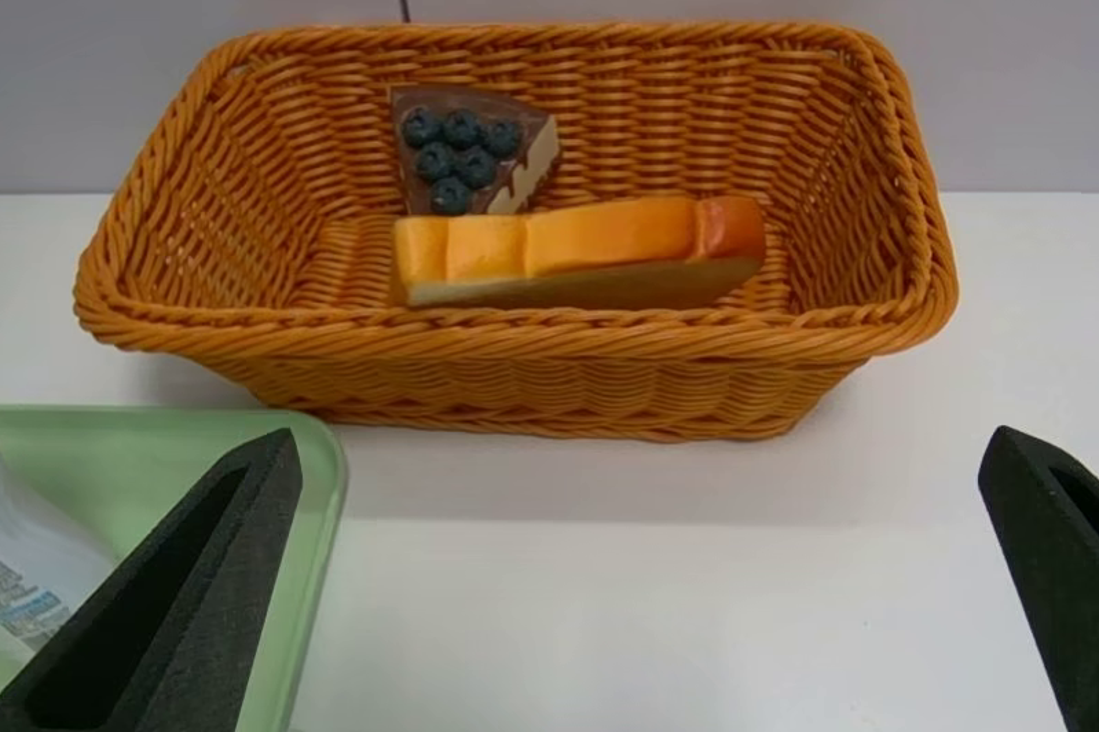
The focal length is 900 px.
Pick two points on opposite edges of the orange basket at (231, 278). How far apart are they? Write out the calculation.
True size ~ 29.5 cm
Edge pixels: (96, 232), (945, 232)
Size in pixels = 945 - 96 = 849 px
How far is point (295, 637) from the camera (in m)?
0.313
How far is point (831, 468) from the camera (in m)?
0.352
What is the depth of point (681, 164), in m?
0.419
